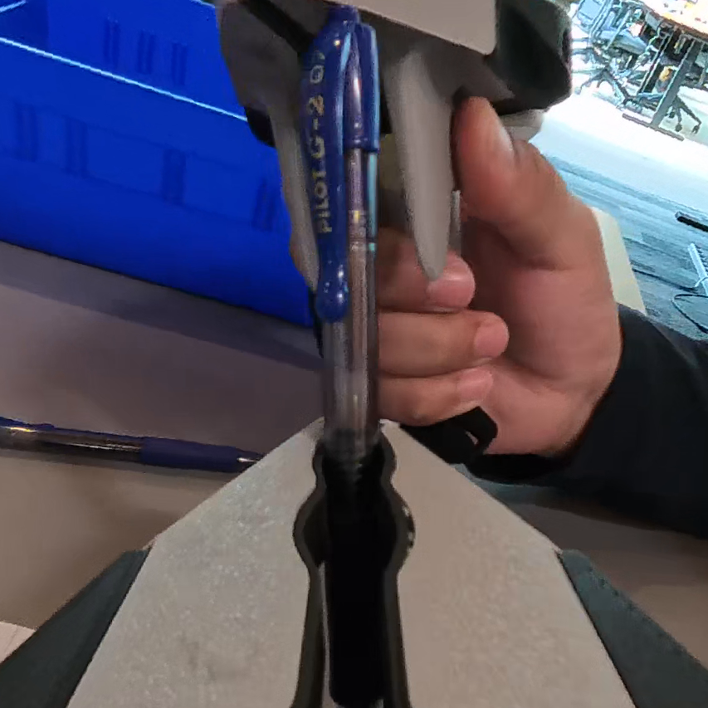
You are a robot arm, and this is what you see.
Operator: Looking at this photo, what's the depth of the point at (236, 212)? Use millimetres. Answer in a sentence.
Robot: The photo places the point at (236, 212) at a depth of 358 mm.
Operator: Camera distance of the point at (119, 542)? Use millimetres. Answer in a sentence.
Robot: The point at (119, 542) sits 236 mm from the camera.
Operator: The point at (567, 153) closer than 2000 mm to the lens? Answer yes or no.
Robot: no
